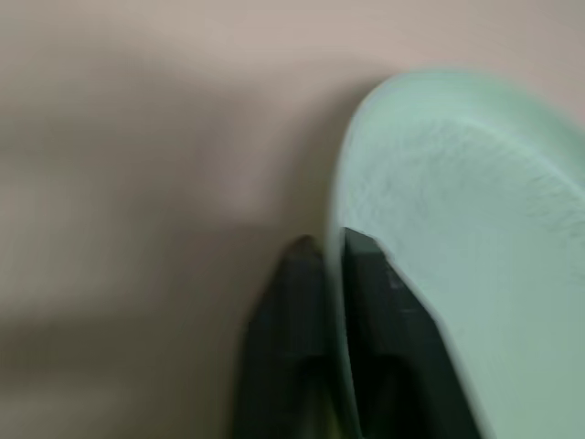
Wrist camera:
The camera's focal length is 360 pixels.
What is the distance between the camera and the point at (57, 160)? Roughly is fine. Roughly 0.09 m.
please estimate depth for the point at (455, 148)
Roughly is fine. Close to 0.15 m.
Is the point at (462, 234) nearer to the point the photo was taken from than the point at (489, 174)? yes
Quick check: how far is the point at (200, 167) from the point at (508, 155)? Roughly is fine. 0.14 m
